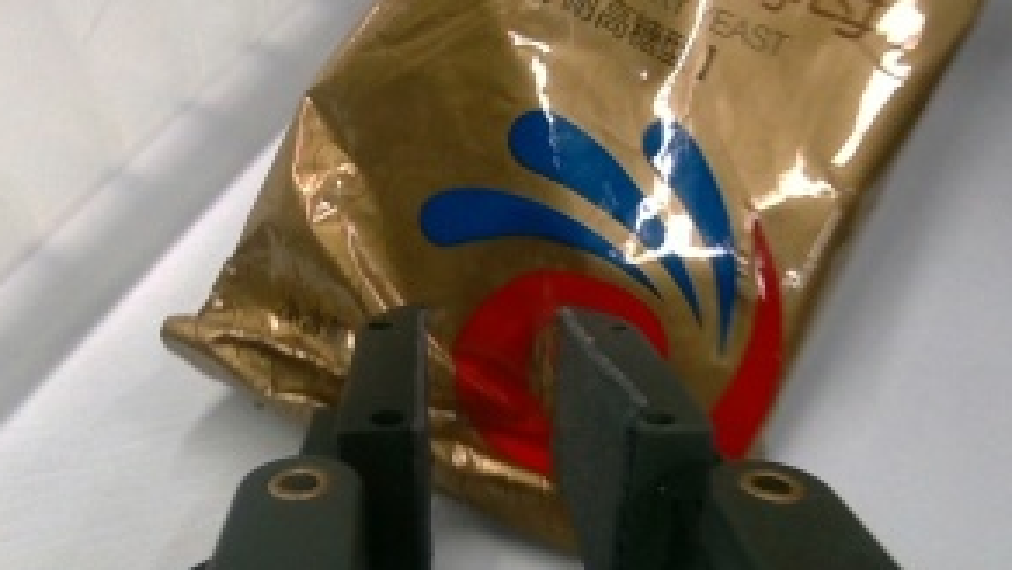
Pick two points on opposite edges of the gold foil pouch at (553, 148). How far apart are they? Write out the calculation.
True size ≈ 7.7 cm
Endpoints: (348, 42), (824, 288)
Size in the image = √((824 - 348)² + (288 - 42)²) = 536 px
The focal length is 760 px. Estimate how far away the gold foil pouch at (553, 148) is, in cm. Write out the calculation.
Depth = focal length × true size / size in the image = 760 × 7.7 / 536 = 10.9 cm
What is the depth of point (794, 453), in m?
0.130
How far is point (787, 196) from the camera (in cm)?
10.7
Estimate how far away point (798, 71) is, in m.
0.111
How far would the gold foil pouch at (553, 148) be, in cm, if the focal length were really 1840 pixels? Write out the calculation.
Depth = focal length × true size / size in the image = 1840 × 7.7 / 536 = 26.4 cm
